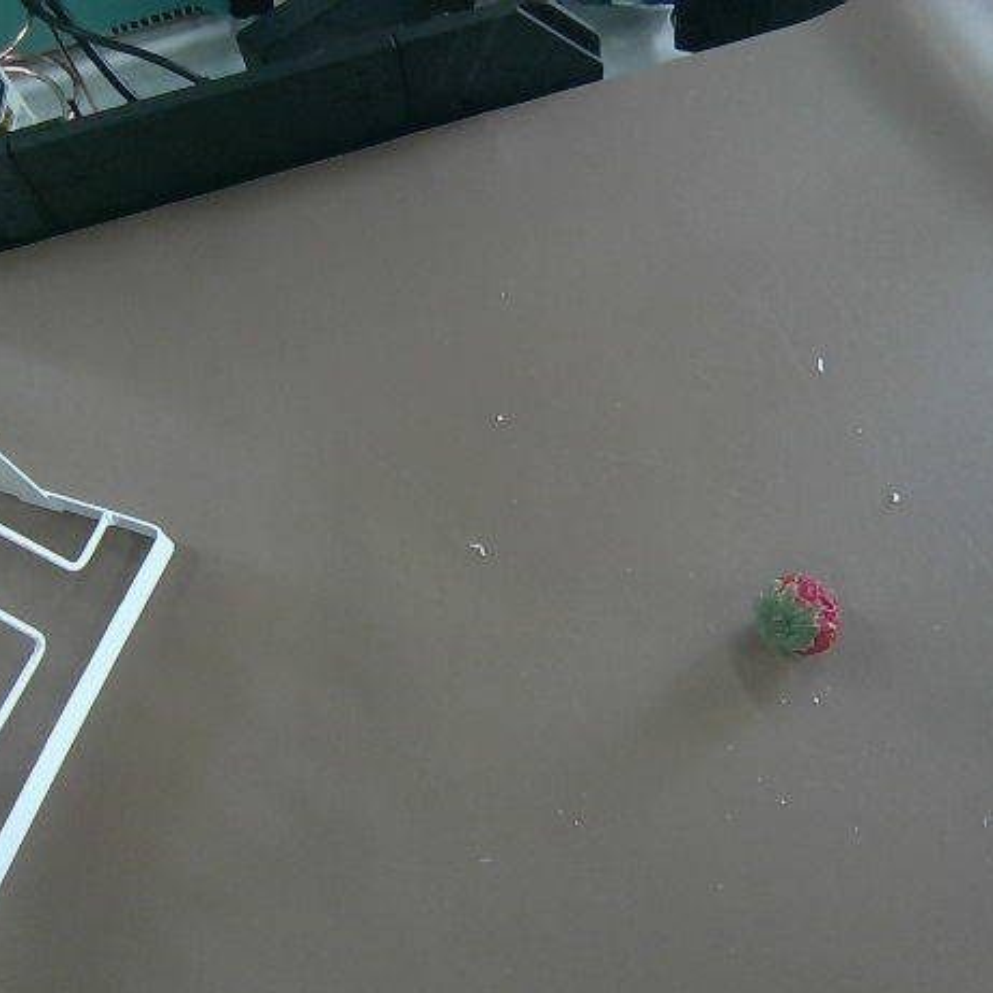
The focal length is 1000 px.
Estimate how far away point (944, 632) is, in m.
0.401
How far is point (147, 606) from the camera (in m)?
0.410
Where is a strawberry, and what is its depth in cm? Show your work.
Location: (800, 612)
Edges: (771, 646), (829, 588)
Apparent span = sqrt((829 - 771)^2 + (646 - 588)^2) = 82 px
Real span: about 3.1 cm
Distance = focal length * real span / apparent span = 1000 * 3.1 / 82 = 37.8 cm
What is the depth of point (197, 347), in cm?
46.3
